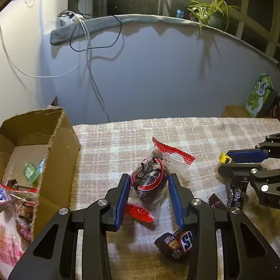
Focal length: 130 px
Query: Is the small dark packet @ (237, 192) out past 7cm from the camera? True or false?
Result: true
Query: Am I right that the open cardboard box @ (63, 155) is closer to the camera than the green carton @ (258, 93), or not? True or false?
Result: true
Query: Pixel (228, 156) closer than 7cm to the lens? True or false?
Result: false
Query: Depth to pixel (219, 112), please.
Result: About 72.7cm.
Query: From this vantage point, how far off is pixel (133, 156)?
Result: It's roughly 16.9cm from the lens.
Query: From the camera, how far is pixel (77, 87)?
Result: It's 52.3cm away.
